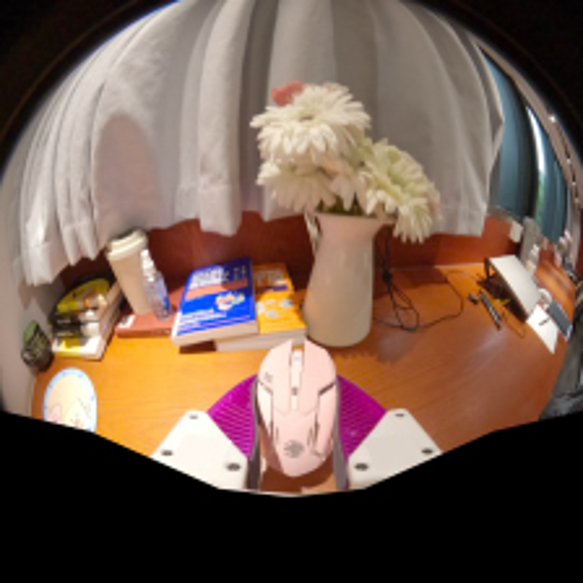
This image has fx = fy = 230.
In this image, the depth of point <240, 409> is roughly 10.4 cm.
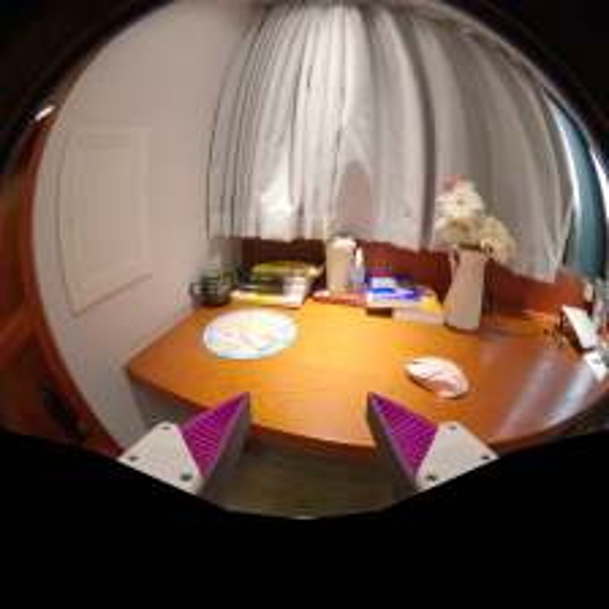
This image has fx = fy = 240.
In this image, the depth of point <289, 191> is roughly 55.9 cm.
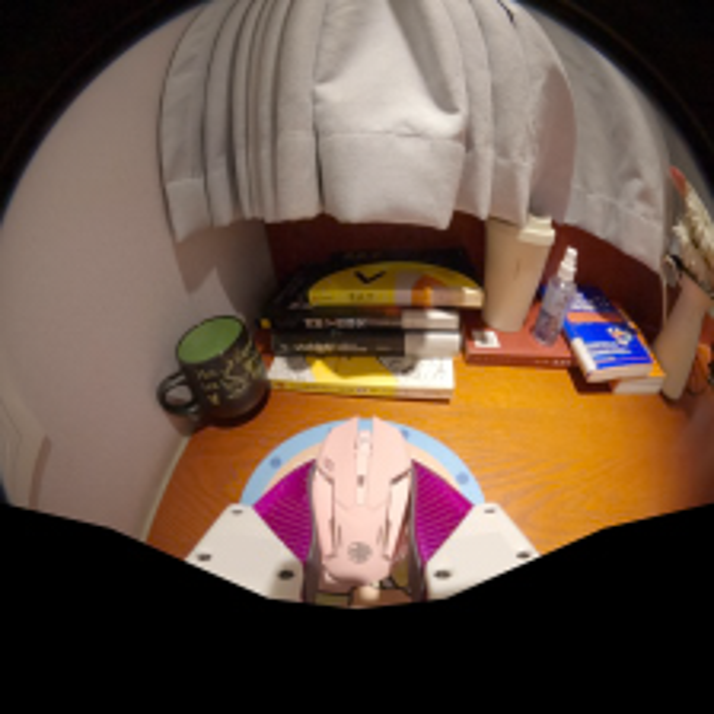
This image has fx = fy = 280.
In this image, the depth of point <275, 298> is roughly 36.4 cm.
